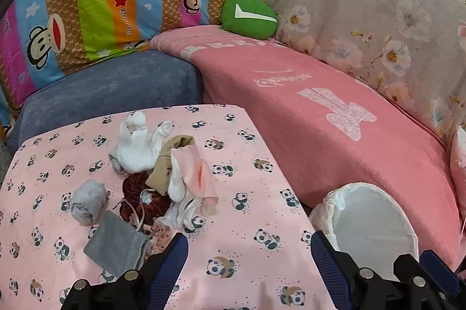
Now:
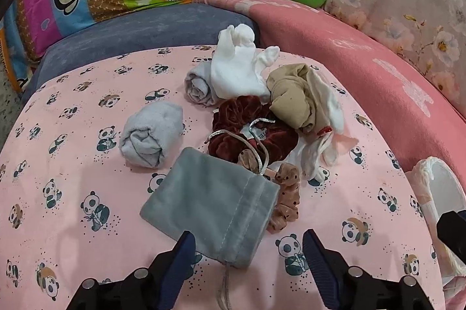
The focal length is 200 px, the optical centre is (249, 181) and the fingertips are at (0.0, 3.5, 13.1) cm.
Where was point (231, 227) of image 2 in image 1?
[123, 261]
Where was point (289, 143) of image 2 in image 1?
[163, 205]
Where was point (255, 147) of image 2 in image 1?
[138, 211]
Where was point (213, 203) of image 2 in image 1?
[115, 247]
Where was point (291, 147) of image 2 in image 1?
[166, 207]
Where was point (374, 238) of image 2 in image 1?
[240, 273]
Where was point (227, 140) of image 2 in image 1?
[125, 206]
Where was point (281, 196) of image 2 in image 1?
[156, 242]
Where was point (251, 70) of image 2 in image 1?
[146, 148]
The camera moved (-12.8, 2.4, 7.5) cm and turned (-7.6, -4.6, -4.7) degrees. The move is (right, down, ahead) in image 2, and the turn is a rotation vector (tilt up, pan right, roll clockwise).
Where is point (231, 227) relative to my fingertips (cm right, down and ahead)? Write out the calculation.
Match in image 1: (123, 261)
Lens distortion: too large to triangulate
Depth ≈ 13.5 cm
Right of the camera = (x - centre x) × depth / focal length = (231 - 249) × 13.5 / 200 = -1.2 cm
Down from the camera = (y - centre y) × depth / focal length = (227 - 181) × 13.5 / 200 = 3.1 cm
From the fingertips = (right, down, depth) - fingertips = (-1.2, 3.1, 13.5) - (0.0, 3.5, 13.1) = (-1.2, -0.4, 0.4) cm
Between the fingers? maybe
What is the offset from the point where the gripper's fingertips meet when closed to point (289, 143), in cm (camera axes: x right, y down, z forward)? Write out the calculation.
Match in image 1: (163, 205)
Lens distortion: too large to triangulate
Depth ≈ 17.5 cm
Right of the camera ≈ 3.6 cm
Down from the camera ≈ -3.5 cm
From the fingertips = (right, down, depth) - fingertips = (3.6, -3.5, 17.5) - (0.0, 3.5, 13.1) = (3.6, -7.0, 4.4) cm
Between the fingers? no
